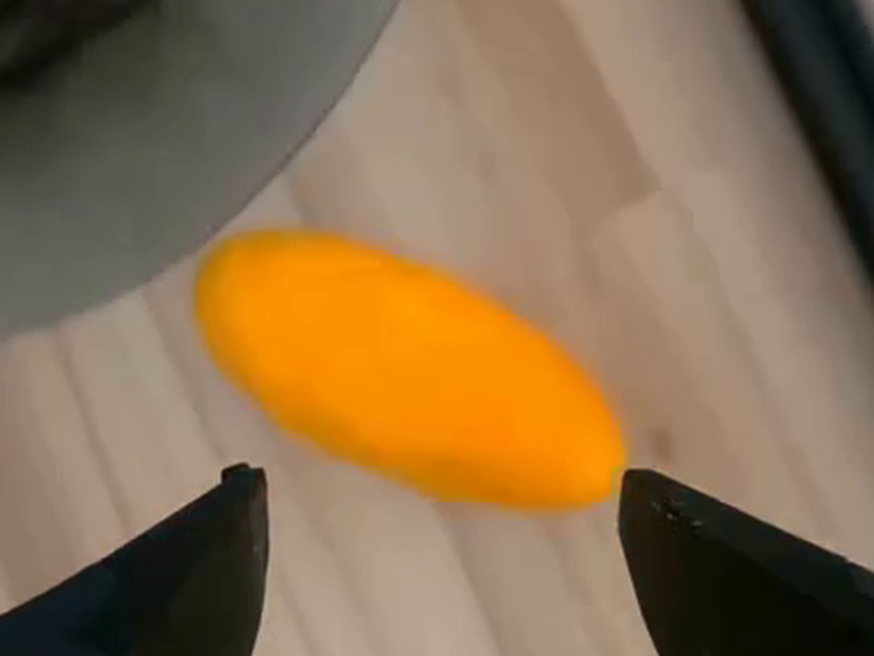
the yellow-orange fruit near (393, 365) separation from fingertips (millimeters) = 63
